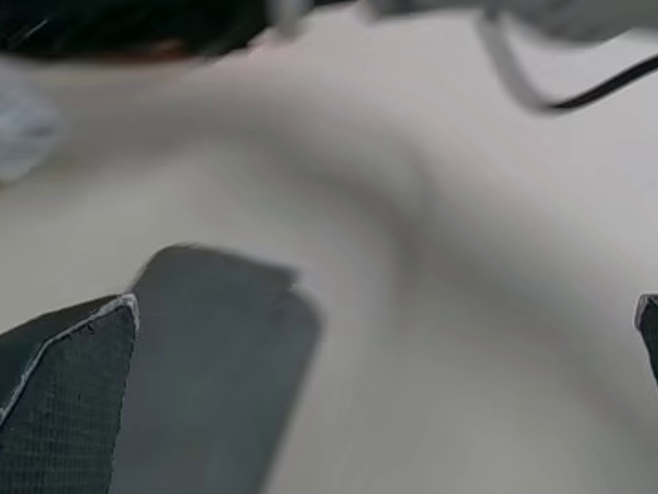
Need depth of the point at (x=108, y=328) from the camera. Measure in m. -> It's 0.089 metres away.
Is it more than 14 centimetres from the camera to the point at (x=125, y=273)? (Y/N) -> Y
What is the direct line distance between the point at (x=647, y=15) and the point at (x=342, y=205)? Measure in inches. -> The distance is about 5.5 inches.
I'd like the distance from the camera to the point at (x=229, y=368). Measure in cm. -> The camera is 24.3 centimetres from the point at (x=229, y=368).
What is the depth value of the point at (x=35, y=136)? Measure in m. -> It's roughly 0.310 metres from the lens.
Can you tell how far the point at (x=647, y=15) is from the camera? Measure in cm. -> Looks like 24.1 centimetres.
